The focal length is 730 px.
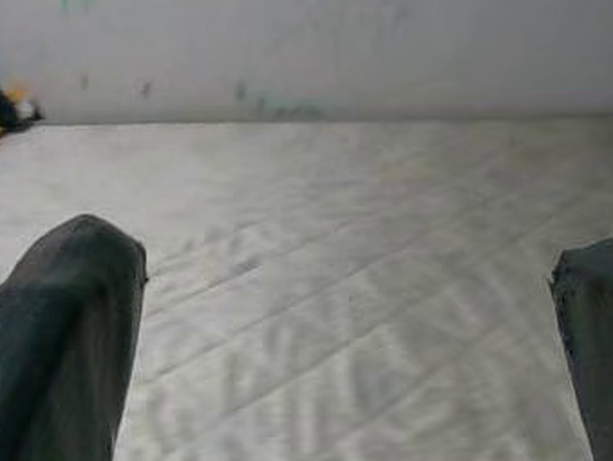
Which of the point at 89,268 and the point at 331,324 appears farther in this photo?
the point at 331,324

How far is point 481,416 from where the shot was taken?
2.287ft

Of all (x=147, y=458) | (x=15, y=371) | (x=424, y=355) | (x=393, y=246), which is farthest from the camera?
(x=393, y=246)

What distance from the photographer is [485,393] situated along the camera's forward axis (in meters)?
0.729

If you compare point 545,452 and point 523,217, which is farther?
point 523,217

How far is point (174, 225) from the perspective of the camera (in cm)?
104.7

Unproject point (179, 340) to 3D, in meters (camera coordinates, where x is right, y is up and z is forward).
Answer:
(-0.139, -0.121, 0.801)

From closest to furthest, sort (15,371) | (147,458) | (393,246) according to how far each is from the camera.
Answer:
(15,371)
(147,458)
(393,246)

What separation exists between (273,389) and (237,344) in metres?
0.086

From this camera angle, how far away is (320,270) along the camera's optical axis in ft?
3.065

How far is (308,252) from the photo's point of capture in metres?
0.977

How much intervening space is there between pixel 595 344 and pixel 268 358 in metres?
0.695

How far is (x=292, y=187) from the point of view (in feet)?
3.815

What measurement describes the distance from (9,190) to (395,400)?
746 millimetres

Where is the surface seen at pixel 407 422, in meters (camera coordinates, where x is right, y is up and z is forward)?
(0.095, -0.180, 0.691)

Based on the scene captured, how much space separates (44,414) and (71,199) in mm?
1116

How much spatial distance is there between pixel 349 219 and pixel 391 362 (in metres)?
0.329

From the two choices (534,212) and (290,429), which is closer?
(290,429)

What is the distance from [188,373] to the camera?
75.1 centimetres

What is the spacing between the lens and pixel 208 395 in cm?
72.3

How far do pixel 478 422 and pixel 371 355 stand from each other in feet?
0.447

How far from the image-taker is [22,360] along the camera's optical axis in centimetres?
6.4

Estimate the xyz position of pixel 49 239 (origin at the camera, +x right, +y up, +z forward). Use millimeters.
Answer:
(-31, -1, 88)
